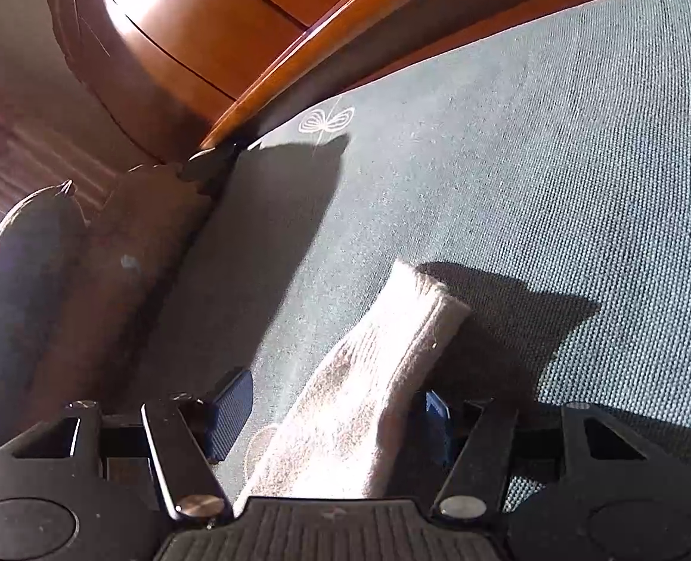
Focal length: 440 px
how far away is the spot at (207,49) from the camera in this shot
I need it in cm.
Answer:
46.3 centimeters
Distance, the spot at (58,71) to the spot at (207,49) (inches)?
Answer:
58.2 inches
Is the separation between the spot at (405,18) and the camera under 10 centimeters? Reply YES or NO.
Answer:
NO
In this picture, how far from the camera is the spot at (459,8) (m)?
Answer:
0.226 meters
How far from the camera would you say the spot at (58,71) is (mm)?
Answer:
1387 millimeters
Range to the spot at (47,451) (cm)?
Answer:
6.5 centimeters
